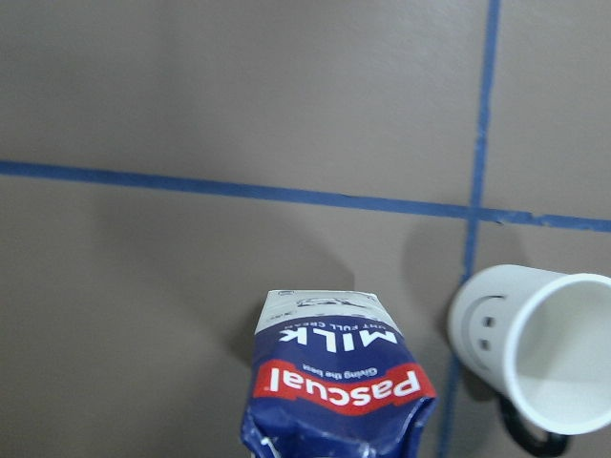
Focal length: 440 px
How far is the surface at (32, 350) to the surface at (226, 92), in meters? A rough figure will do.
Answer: 0.22 m
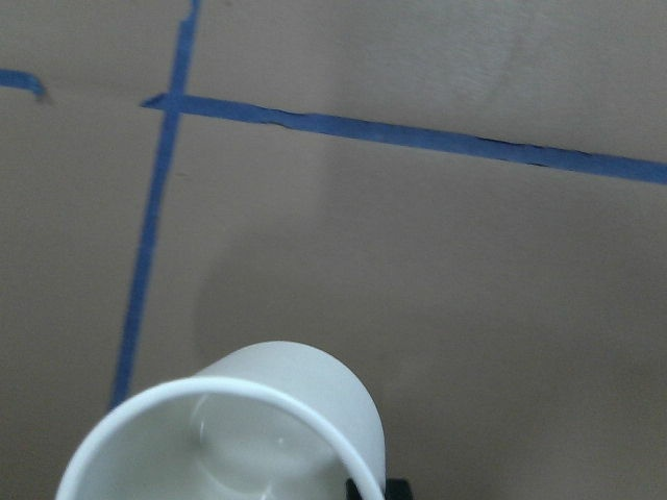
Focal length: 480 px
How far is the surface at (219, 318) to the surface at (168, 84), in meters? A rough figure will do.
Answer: 0.13 m
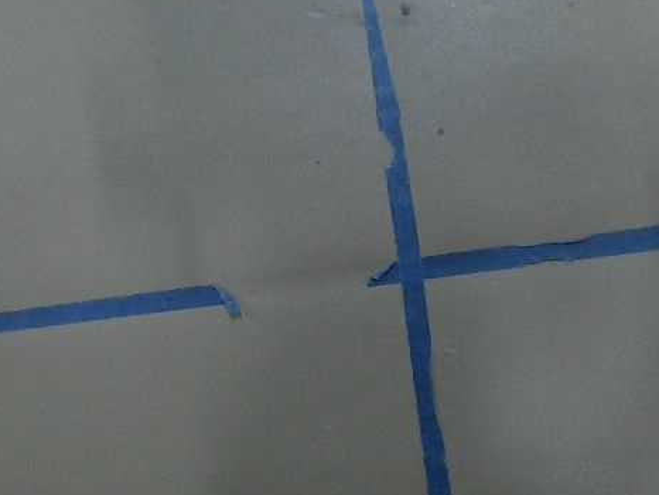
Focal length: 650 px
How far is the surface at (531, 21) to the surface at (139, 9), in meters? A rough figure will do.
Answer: 0.18 m
